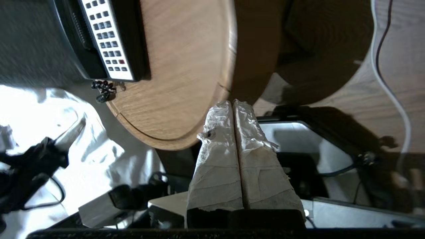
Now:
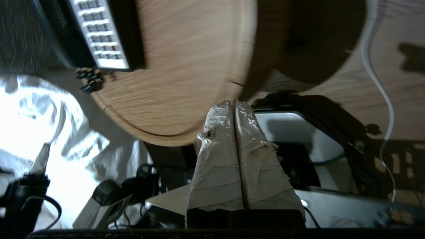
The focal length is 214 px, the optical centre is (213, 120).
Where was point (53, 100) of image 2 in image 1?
[76, 110]
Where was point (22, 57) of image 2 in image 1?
[52, 72]
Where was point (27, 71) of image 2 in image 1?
[55, 84]
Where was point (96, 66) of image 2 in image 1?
[107, 78]
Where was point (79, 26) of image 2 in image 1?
[95, 43]
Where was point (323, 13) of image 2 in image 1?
[329, 25]
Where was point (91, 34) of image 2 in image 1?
[103, 50]
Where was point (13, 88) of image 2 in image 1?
[42, 98]
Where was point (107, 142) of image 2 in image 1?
[122, 151]
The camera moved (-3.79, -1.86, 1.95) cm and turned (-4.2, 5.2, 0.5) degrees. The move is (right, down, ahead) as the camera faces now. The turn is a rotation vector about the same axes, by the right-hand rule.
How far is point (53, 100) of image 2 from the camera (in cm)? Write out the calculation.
In image 1: (76, 110)
Lens distortion: small
Without the rotation = (76, 110) rotated by (4.2, -5.2, -0.5) degrees = (46, 94)
Parallax in x = 46 − 53 = -7 px, too small to triangulate
Estimated depth ≈ 64.6 cm
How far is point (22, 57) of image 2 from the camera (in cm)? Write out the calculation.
In image 1: (52, 72)
Lens distortion: small
Without the rotation = (52, 72) rotated by (4.2, -5.2, -0.5) degrees = (15, 52)
Parallax in x = 15 − 22 = -7 px, too small to triangulate
Estimated depth ≈ 54.8 cm
